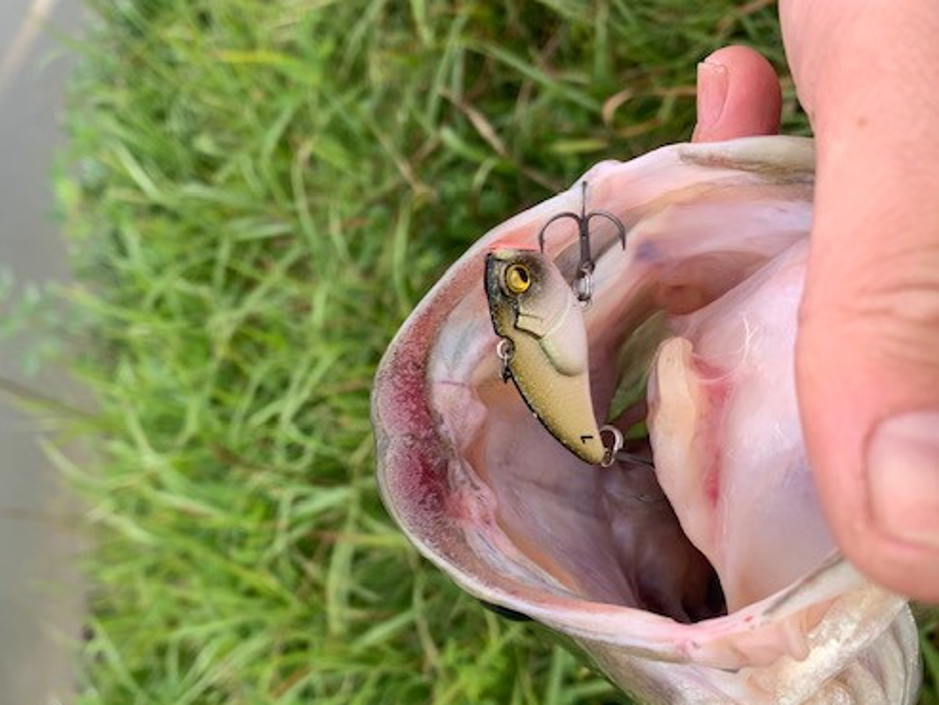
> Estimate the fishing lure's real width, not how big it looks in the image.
0.014 meters
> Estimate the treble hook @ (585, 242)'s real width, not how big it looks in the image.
0.015 meters
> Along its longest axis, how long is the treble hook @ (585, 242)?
0.022 meters
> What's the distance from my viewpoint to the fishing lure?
0.259 meters
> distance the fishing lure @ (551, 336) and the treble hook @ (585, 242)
0.029 meters
